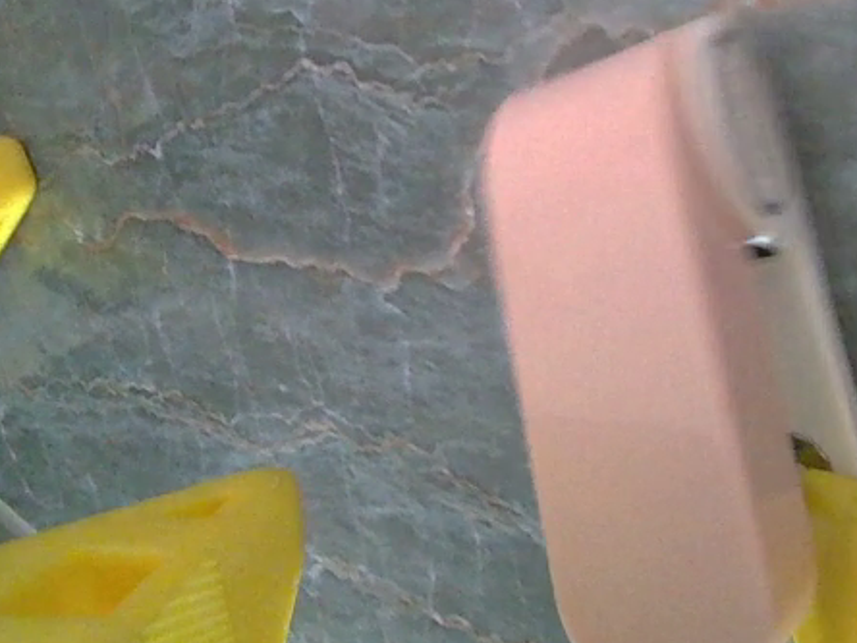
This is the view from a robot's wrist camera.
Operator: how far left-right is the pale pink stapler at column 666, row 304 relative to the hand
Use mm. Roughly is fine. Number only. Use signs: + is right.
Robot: +11
